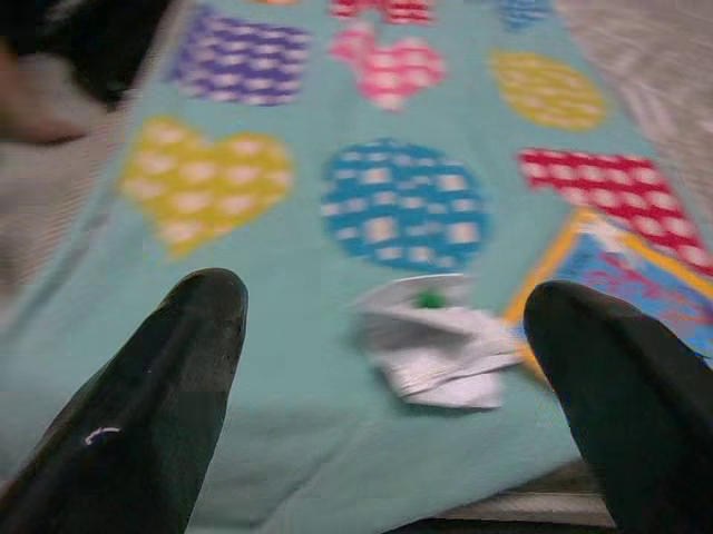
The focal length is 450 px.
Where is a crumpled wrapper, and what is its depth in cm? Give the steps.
Position in the image: (437, 344)
Edges: (355, 342), (516, 342)
Apparent span = 516 - 355 = 161 px
Actual span ≈ 9.4 cm
Depth = focal length × actual span / apparent span = 450 × 9.4 / 161 = 26.3 cm
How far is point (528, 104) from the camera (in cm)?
46.0
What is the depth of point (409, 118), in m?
0.414
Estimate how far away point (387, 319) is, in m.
0.266
